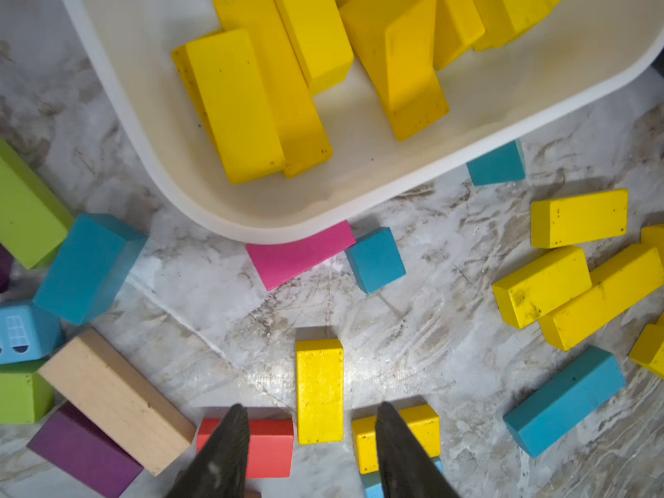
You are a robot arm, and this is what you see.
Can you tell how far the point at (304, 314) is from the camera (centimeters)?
18.0 centimeters.
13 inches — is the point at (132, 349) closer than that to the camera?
yes
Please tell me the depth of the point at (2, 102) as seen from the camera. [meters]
About 0.136 meters from the camera.
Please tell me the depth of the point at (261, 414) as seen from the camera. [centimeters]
The depth is 18.0 centimeters.
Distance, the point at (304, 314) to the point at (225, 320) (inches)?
Close to 1.9 inches.
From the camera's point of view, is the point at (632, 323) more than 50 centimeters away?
no
